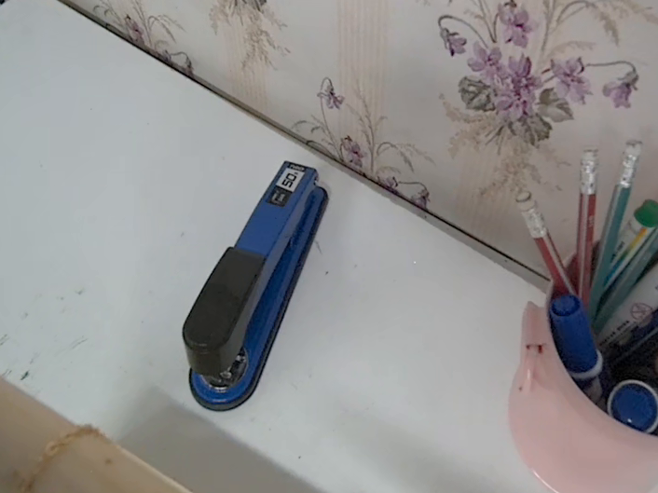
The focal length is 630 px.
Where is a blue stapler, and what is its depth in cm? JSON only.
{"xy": [239, 311], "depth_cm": 34.4}
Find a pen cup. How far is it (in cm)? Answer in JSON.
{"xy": [593, 458], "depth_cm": 28.6}
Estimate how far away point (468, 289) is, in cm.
41.4
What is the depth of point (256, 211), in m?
0.394
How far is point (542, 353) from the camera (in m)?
0.283
